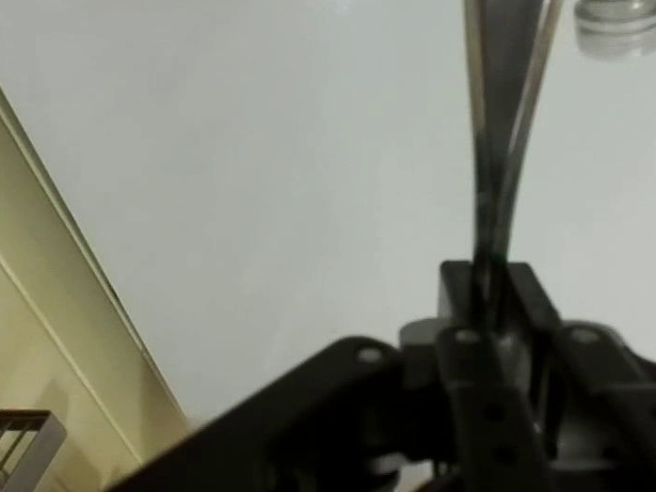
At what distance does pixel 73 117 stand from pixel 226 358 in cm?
28.3

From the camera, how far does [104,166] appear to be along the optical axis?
55.1 centimetres

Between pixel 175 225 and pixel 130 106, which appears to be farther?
pixel 175 225

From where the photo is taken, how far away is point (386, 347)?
0.400ft

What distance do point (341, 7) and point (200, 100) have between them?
0.128 meters

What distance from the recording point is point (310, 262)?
22.33 inches

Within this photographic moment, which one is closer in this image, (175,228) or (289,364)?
(175,228)

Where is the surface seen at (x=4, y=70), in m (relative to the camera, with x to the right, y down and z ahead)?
(-0.235, -0.128, 0.510)

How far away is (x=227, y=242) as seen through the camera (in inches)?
22.69

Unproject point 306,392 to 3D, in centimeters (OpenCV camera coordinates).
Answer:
(-0.3, 2.3, 10.9)

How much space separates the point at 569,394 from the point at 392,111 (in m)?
0.356

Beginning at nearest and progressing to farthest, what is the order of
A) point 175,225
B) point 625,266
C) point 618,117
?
point 618,117 → point 625,266 → point 175,225

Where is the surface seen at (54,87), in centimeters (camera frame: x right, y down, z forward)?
(-19.9, -11.6, 51.0)

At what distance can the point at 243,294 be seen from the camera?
617 mm

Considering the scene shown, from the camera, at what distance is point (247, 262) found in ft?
1.925

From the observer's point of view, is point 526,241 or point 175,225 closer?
point 526,241

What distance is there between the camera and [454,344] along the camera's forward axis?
0.124 metres

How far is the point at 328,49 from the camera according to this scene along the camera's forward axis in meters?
0.433

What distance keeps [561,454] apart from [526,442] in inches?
1.37

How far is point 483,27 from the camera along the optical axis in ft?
0.420

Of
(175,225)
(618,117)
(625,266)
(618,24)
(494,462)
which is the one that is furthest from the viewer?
(175,225)

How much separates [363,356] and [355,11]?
334mm

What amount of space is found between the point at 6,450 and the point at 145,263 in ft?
0.601
